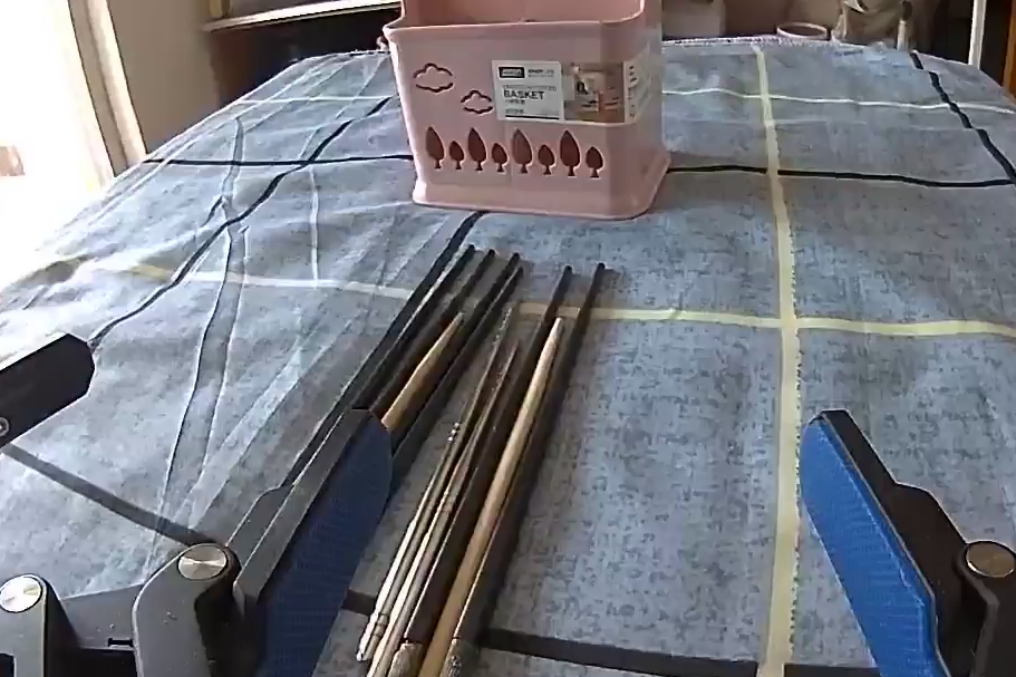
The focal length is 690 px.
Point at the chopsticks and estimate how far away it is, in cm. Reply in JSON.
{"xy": [462, 447], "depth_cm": 23.2}
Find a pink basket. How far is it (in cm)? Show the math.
Position in the image: (534, 102)
Opposite edges: (398, 86), (660, 79)
Apparent span = √((660 − 398)² + (86 − 79)²) = 262 px
Physical span ≈ 14.8 cm
Depth = focal length × physical span ÷ apparent span = 690 × 14.8 ÷ 262 = 39.0 cm
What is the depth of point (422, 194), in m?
0.412
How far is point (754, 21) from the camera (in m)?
1.640
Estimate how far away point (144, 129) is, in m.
1.302
